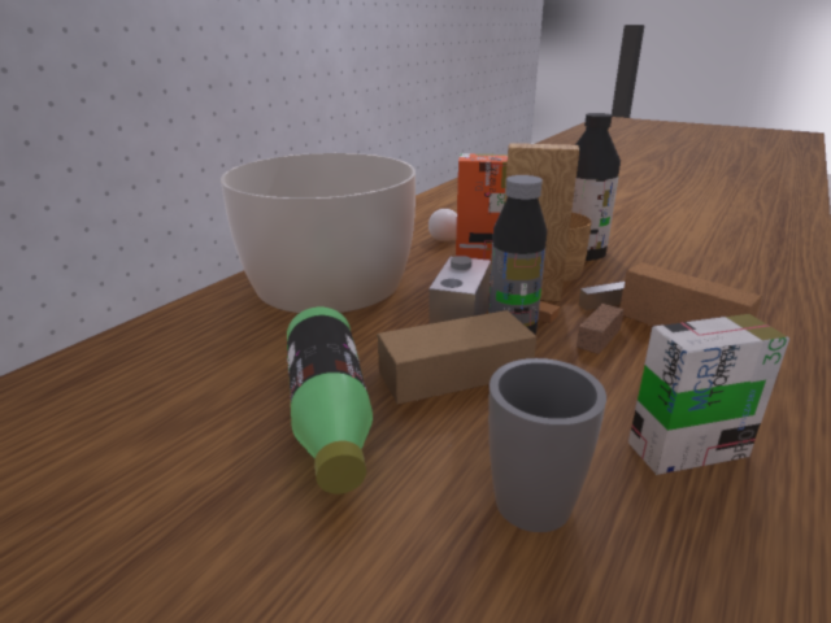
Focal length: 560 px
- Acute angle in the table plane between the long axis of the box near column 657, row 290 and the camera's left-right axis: 46 deg
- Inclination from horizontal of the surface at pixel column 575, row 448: 88 deg
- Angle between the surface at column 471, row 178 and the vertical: 0 deg
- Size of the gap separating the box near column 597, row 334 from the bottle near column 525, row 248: 4 cm
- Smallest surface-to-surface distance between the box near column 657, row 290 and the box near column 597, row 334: 3 cm
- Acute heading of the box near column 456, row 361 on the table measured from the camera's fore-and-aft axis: 70 deg
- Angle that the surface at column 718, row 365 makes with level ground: 90 deg
